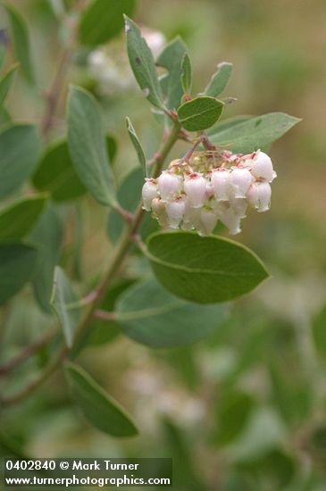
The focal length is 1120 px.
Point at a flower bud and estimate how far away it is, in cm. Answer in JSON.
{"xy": [196, 189], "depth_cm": 24.6}
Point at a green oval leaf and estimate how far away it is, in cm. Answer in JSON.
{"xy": [204, 266], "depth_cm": 27.2}
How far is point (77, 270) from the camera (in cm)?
35.1
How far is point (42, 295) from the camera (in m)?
0.327
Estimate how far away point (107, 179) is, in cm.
29.6
